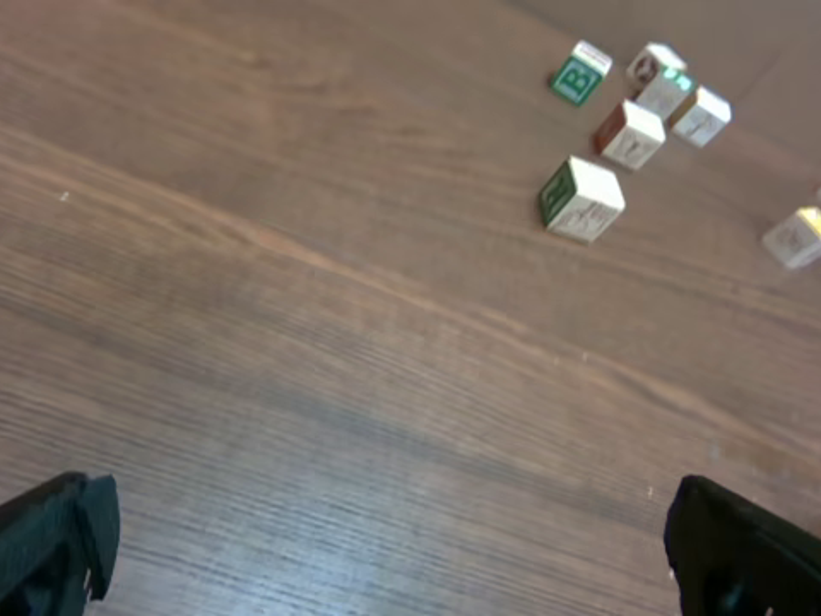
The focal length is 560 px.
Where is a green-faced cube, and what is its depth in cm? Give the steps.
Position in the image: (580, 76)
Endpoints: (564, 98), (597, 50)
Size in pixels = √((597 - 564)² + (98 - 50)²) = 58 px
Physical size ≈ 4.1 cm
Depth = focal length · physical size / size in pixels = 560 · 4.1 / 58 = 39.6 cm
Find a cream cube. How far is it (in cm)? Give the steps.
Position in the image: (804, 236)
Endpoints: (789, 219), (817, 258)
Size in pixels = √((817 - 789)² + (258 - 219)²) = 48 px
Physical size ≈ 3.2 cm
Depth = focal length · physical size / size in pixels = 560 · 3.2 / 48 = 37.3 cm
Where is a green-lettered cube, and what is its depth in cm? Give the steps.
Position in the image: (580, 197)
Endpoints: (553, 232), (608, 169)
Size in pixels = √((608 - 553)² + (232 - 169)²) = 84 px
Physical size ≈ 4.6 cm
Depth = focal length · physical size / size in pixels = 560 · 4.6 / 84 = 30.7 cm
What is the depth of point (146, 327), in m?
0.188
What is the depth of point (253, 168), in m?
0.253
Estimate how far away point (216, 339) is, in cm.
19.6
